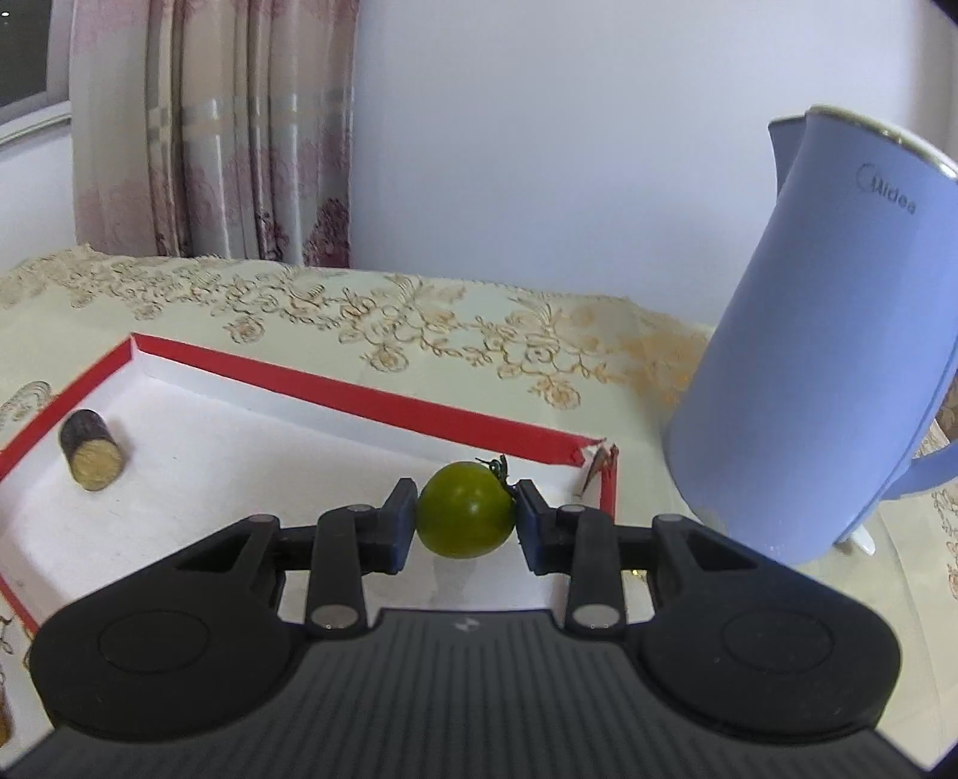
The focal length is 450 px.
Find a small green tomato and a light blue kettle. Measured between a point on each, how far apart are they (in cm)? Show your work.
Small green tomato: pixel (463, 515), depth ~ 12.1 cm
Light blue kettle: pixel (837, 360), depth ~ 14.7 cm
Gap in the image plane ~ 17.3 cm
Depth gap = 14.7 - 12.1 = 2.6 cm
Straight-line distance = sqrt(gap in the image plane**2 + depth gap**2) = sqrt(17.3**2 + 2.6**2) = 17.5 cm
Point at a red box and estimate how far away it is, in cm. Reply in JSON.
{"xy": [359, 393], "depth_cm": 22.7}
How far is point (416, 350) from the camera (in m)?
0.321
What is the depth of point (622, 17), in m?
0.574
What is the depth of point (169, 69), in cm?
49.5
